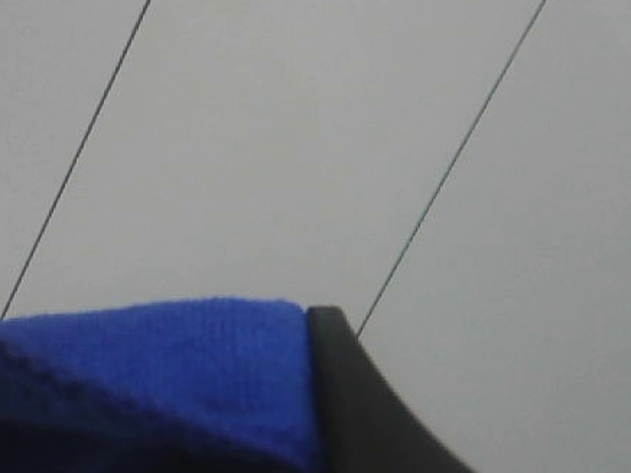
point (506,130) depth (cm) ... 69.0
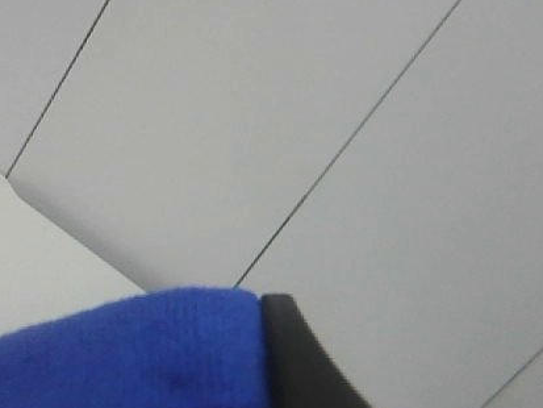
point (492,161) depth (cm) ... 81.0
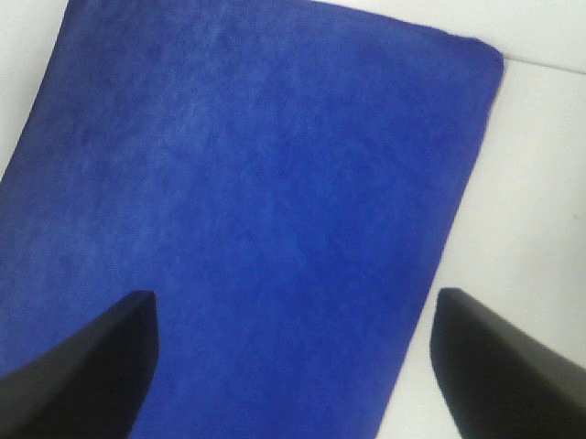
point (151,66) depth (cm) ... 37.0
